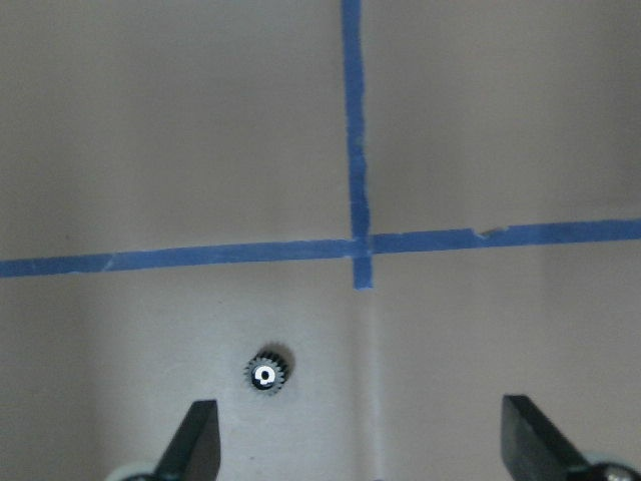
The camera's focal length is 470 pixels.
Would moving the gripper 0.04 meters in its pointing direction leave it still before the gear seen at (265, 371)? yep
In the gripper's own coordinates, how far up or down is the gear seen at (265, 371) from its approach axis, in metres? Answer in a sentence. The gripper should go 0.021 meters down.
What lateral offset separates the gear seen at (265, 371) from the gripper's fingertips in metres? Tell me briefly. Looks like 0.042 meters left.
